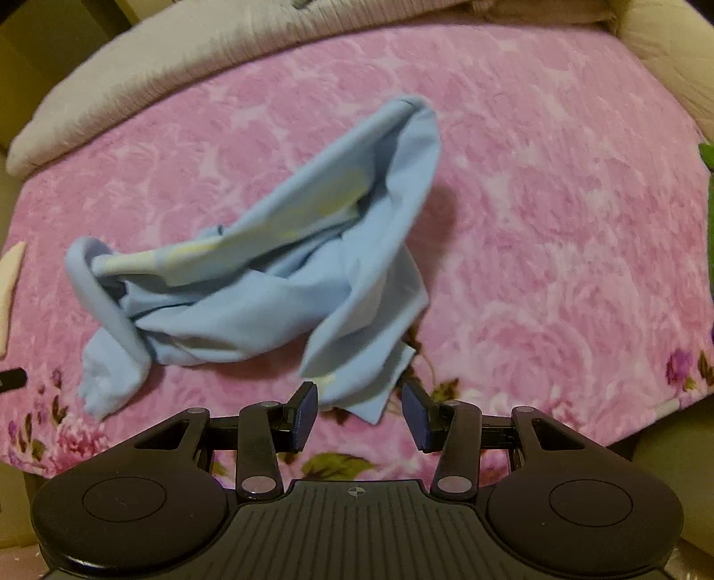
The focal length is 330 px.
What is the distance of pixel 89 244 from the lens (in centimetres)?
35.4

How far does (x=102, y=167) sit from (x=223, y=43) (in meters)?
0.372

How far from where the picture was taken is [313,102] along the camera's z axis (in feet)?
1.557

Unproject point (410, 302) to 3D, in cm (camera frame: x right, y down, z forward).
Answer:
(6.3, -0.9, 33.2)

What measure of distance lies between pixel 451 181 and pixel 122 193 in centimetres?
57.0

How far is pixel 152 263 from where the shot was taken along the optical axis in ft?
1.074

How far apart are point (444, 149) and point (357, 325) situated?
0.944 ft

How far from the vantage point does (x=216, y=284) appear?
0.364 meters

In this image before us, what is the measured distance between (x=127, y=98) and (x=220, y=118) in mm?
328

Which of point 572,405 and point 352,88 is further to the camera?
point 352,88

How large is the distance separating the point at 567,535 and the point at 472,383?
0.305 meters

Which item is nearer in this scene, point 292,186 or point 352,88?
point 292,186

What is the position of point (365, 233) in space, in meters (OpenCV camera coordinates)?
(0.020, -0.086, 0.359)

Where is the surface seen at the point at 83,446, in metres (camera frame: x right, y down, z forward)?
(-0.429, 0.220, 0.384)

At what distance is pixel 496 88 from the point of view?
43.0 centimetres

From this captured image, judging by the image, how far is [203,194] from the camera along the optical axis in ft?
1.505

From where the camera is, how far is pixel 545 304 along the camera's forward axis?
0.331 metres

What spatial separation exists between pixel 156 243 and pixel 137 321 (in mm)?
136

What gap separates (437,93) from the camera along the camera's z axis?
1.450 feet

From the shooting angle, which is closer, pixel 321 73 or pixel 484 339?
pixel 484 339

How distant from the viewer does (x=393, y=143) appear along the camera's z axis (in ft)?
1.033
